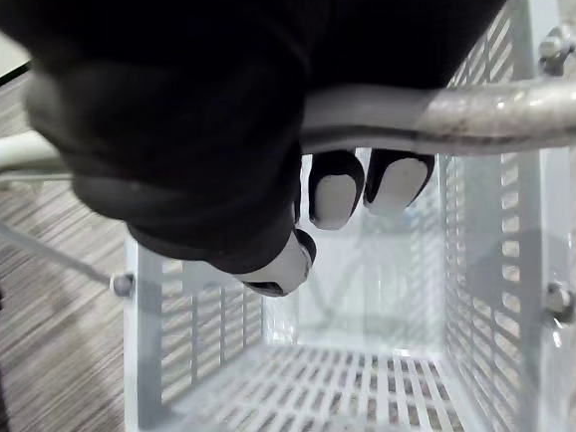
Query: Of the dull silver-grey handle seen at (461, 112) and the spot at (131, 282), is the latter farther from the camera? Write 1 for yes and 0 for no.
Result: 1
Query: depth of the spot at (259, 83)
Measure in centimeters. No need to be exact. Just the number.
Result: 5
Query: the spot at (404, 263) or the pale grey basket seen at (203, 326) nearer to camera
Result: pale grey basket seen at (203, 326)
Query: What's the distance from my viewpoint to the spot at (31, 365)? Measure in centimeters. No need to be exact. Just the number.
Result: 66
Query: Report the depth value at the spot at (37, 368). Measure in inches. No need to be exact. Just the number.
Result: 26
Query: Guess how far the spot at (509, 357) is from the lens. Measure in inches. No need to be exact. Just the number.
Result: 8
